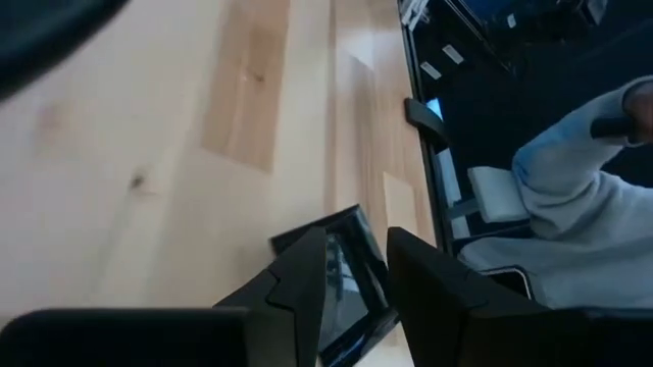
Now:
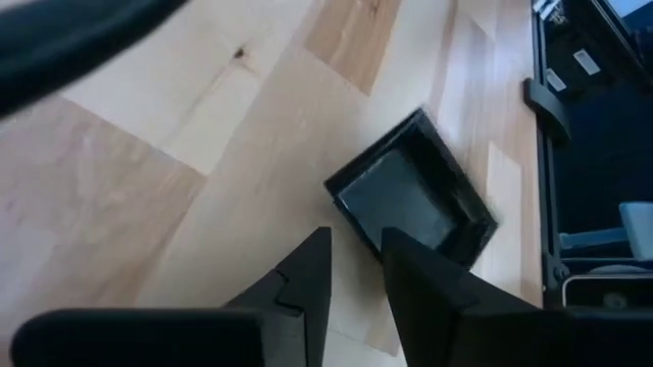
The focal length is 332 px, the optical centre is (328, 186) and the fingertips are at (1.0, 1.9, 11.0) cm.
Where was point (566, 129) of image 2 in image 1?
[444, 136]
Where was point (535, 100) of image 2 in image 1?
[415, 119]
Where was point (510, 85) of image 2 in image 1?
[393, 109]
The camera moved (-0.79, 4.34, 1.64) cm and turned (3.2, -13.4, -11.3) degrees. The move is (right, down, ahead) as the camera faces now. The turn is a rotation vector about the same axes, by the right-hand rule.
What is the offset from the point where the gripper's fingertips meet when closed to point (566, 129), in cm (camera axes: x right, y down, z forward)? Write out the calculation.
Match in image 1: (444, 136)
Lens distortion: small
Corrected for the turn = (444, 136) rotated by (-3.2, 13.4, 11.3) degrees = (546, 184)
Disparity in y = 184 - 129 = 55 px
Pixels from centre = 184 - 186 = -2 px
Depth = (focal length * move down - pixels from centre * move ahead) / disparity = (332 * 4.34 - (-2) * 1.64) / 55 = (1440.88 - (-3.28)) / 55 = 1444.16 / 55 = 26.3 cm
Right of the camera ~ 19.2 cm
Down from the camera ~ -4.6 cm
From the fingertips = (right, down, depth) - fingertips = (19.2, -4.6, 26.3) - (1.0, 1.9, 11.0) = (18.2, -6.5, 15.3) cm
Is that point where the fingertips would close? no
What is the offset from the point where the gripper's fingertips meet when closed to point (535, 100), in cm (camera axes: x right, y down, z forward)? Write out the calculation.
Match in image 1: (415, 119)
Lens distortion: small
Corrected for the turn = (415, 119) rotated by (-3.2, 13.4, 11.3) degrees = (515, 160)
Disparity in y = 160 - 100 = 60 px
Pixels from centre = 160 - 186 = -26 px
Depth = (focal length * move down - pixels from centre * move ahead) / disparity = (332 * 4.34 - (-26) * 1.64) / 60 = (1440.88 - (-42.64)) / 60 = 1483.52 / 60 = 24.7 cm
Right of the camera ~ 15.6 cm
Down from the camera ~ -6.5 cm
From the fingertips = (right, down, depth) - fingertips = (15.6, -6.5, 24.7) - (1.0, 1.9, 11.0) = (14.6, -8.4, 13.7) cm
Is that point where the fingertips would close? no
